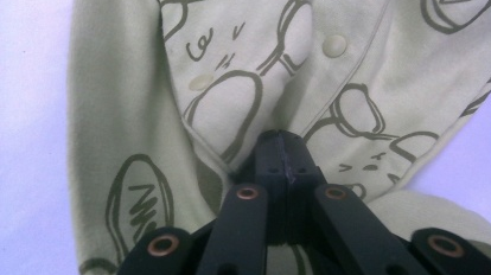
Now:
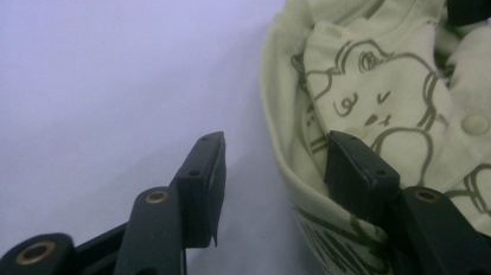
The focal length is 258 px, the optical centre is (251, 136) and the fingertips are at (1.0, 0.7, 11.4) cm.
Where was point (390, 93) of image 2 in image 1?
[245, 24]
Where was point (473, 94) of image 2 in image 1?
[328, 11]
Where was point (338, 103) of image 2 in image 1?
[194, 43]
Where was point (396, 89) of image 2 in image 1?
[250, 18]
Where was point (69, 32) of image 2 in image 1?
out of view
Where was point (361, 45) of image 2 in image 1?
out of view
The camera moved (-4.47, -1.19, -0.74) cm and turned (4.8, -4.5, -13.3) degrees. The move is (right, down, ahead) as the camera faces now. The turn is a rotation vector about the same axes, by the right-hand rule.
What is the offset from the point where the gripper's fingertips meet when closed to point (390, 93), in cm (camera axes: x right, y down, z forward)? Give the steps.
Same point in image 1: (245, 24)
Lens distortion: small
Corrected for the turn = (245, 24) rotated by (-4.8, 4.5, 13.3) degrees = (288, 52)
Disparity in x = 288 − 390 = -102 px
Pixels from centre = 288 − 251 = 37 px
Depth = (focal length × move right − pixels from centre × move ahead) / disparity = (258 × (-4.47) − 37 × (-0.74)) / (-102) = (-1153.26 − (-27.38)) / (-102) = -1125.88 / (-102) = 11.0 cm
Right of the camera = (x − centre x) × depth / focal length = (390 − 251) × 11.0 / 258 = 5.9 cm
Down from the camera = (y − centre y) × depth / focal length = (93 − 136) × 11.0 / 258 = -1.8 cm
Offset = (right, down, depth) − fingertips = (5.9, -1.8, 11.0) − (1.0, 0.7, 11.4) = (4.9, -2.5, -0.4) cm
Would closing now pinch that exact spot? no
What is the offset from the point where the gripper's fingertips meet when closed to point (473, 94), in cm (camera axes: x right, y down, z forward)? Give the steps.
Same point in image 1: (328, 11)
Lens distortion: small
Corrected for the turn = (328, 11) rotated by (-4.8, 4.5, 13.3) degrees = (372, 56)
Disparity in x = 372 − 473 = -101 px
Pixels from centre = 372 − 251 = 121 px
Depth = (focal length × move right − pixels from centre × move ahead) / disparity = (258 × (-4.47) − 121 × (-0.74)) / (-101) = (-1153.26 − (-89.54)) / (-101) = -1063.72 / (-101) = 10.5 cm
Right of the camera = (x − centre x) × depth / focal length = (473 − 251) × 10.5 / 258 = 9.0 cm
Down from the camera = (y − centre y) × depth / focal length = (94 − 136) × 10.5 / 258 = -1.7 cm
Offset = (right, down, depth) − fingertips = (9.0, -1.7, 10.5) − (1.0, 0.7, 11.4) = (8.0, -2.4, -0.9) cm
Would closing now pinch that exact spot? no
